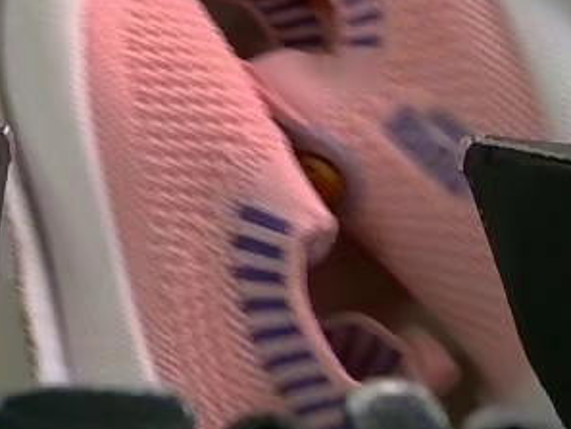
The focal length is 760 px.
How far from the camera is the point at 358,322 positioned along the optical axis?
15.9 cm

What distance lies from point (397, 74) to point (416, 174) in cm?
2.2

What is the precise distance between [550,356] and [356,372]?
7.3 centimetres

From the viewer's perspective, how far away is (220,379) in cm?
15.1

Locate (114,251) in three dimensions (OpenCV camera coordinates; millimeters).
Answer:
(-35, 7, 152)

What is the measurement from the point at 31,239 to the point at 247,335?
0.157ft

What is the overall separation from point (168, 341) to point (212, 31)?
67mm

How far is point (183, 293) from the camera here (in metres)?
0.151

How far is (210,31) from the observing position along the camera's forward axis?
0.165 metres

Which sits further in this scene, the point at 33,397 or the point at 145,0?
the point at 145,0

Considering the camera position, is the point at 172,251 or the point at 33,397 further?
the point at 172,251

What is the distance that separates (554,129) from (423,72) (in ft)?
0.091

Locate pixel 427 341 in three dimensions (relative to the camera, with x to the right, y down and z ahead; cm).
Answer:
(2.8, 2.5, 16.1)

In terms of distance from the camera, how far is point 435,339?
16.2cm

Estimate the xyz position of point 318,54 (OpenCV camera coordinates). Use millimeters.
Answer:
(7, -37, 175)

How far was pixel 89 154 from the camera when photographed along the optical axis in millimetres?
154

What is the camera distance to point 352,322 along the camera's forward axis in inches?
6.29

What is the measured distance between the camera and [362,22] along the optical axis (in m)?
0.168

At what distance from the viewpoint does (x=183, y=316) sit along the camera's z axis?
0.151 meters

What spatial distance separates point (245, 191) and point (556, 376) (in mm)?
78

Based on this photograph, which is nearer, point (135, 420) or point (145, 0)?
point (135, 420)
